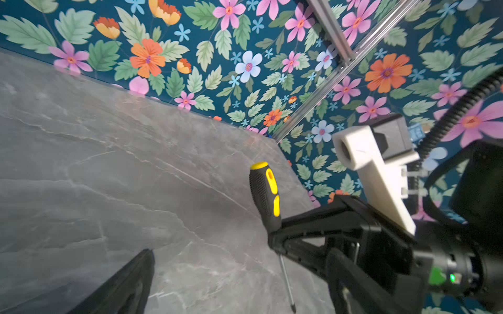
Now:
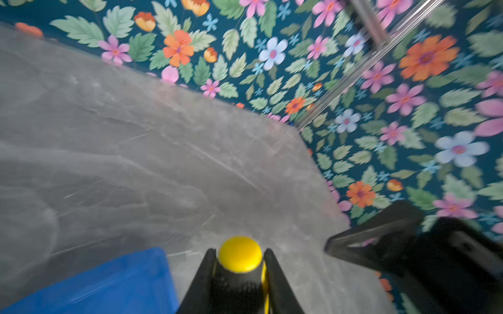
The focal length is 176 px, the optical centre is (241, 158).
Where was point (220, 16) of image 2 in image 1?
[193, 27]
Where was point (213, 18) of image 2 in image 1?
[185, 28]
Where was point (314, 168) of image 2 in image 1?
[295, 179]
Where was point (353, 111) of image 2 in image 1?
[327, 122]
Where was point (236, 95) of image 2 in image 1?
[213, 108]
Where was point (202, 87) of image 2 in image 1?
[176, 99]
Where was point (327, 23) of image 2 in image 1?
[299, 39]
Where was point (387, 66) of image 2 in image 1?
[354, 80]
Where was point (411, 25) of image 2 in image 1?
[372, 43]
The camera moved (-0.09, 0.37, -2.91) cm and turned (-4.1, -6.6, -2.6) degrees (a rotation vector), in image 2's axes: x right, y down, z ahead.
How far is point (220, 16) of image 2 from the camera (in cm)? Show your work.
Same point in image 1: (193, 27)
Lens distortion: small, but non-square pixels can throw off triangulation
Depth by eye ≈ 41.3 cm
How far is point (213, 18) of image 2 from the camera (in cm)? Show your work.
Same point in image 1: (185, 28)
Lens distortion: small, but non-square pixels can throw off triangulation
Depth by eye ≈ 41.0 cm
